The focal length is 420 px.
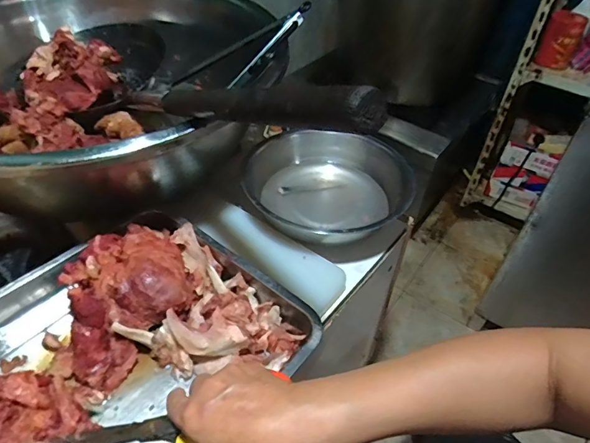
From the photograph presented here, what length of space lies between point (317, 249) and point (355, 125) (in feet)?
1.335

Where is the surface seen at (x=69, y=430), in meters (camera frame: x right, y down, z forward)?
(-0.211, 0.195, 0.395)

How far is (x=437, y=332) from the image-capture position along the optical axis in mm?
1389

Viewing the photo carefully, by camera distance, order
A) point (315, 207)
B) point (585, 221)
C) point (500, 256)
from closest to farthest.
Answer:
point (315, 207), point (585, 221), point (500, 256)

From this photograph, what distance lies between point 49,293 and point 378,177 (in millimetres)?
577

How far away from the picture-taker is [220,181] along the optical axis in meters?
0.824

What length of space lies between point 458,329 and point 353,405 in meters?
1.255

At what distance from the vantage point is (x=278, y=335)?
526 mm

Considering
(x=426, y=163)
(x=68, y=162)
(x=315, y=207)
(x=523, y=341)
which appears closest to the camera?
(x=523, y=341)

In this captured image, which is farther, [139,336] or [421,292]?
[421,292]

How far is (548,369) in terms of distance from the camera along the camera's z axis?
33.7 centimetres

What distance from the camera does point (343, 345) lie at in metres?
1.038

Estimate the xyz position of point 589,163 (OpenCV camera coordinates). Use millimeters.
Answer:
(680, -134, 974)

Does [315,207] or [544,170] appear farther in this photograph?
[544,170]

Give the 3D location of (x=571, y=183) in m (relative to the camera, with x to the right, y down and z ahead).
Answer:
(0.669, -0.093, 1.024)

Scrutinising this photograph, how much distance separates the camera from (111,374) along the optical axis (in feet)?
1.601

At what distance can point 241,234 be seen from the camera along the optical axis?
677 millimetres

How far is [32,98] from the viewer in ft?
2.489

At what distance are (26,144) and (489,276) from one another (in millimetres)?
1584

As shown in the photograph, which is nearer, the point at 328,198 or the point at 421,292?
the point at 328,198

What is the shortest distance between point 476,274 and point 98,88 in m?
1.479

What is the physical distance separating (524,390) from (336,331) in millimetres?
720

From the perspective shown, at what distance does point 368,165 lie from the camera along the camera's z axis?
0.816m
